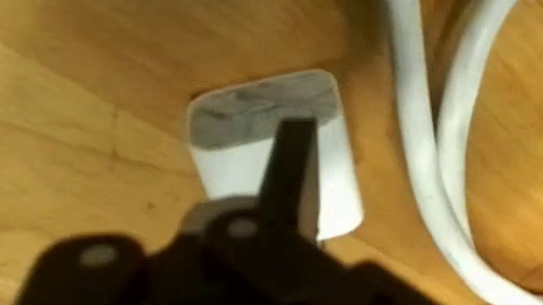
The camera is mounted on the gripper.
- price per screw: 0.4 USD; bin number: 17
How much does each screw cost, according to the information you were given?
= 0.4 USD
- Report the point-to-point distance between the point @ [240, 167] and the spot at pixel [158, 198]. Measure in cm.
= 5
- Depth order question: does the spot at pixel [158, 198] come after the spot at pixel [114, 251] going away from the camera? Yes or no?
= Yes
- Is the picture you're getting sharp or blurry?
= It's rather blurry, especially around the dark gripper.
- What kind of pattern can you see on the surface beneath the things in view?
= Wood grain
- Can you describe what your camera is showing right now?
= I see a small white and grey object with rounded corners on a wooden surface, with a white cable beside it and a dark gripper in front.
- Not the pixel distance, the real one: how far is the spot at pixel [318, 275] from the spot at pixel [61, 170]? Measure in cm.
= 15
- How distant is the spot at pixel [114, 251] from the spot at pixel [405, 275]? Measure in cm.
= 18
